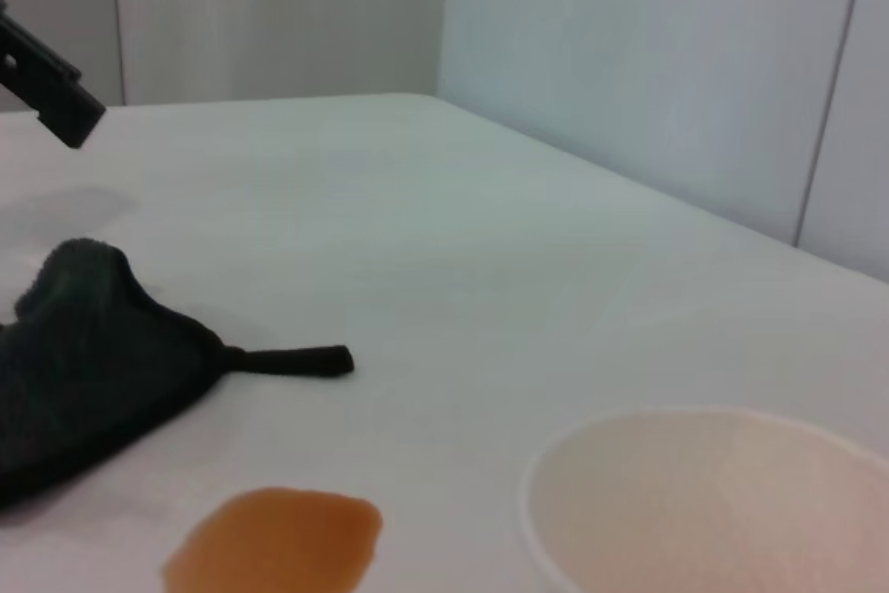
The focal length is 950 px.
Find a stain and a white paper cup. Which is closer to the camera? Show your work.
Stain: pixel (276, 545), depth ≈ 25.7 cm
White paper cup: pixel (670, 505), depth ≈ 28.7 cm
Comparison: 25.7 < 28.7
Closer to the camera: stain
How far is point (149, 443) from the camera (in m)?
0.298
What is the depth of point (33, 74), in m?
0.338
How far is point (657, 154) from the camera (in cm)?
61.6
